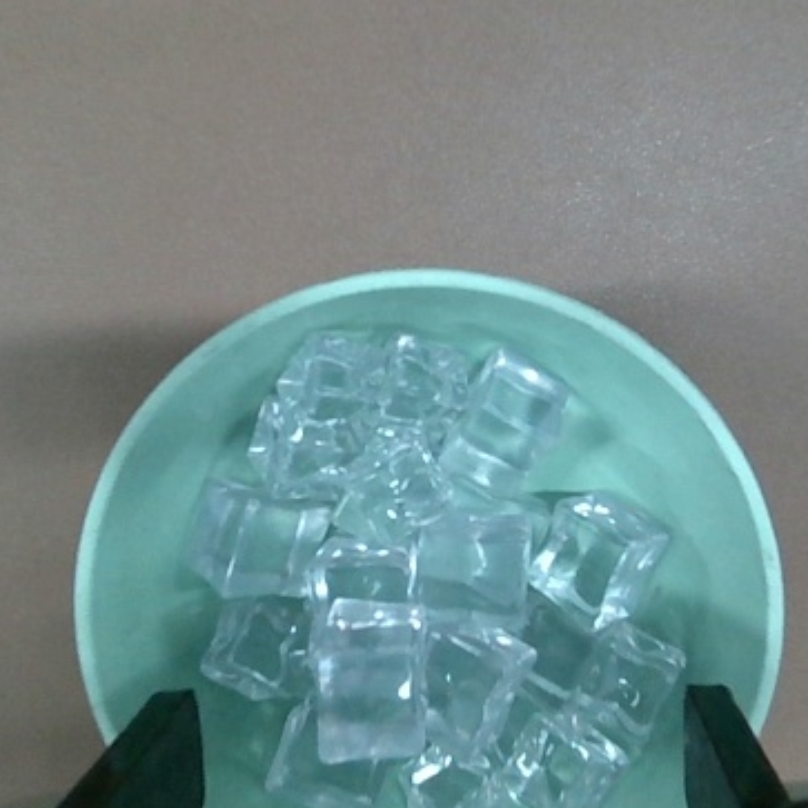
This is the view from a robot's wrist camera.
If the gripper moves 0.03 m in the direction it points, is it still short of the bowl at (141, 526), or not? No.
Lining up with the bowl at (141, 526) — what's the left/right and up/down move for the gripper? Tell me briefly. Just 0.06 m left and 0.03 m up.
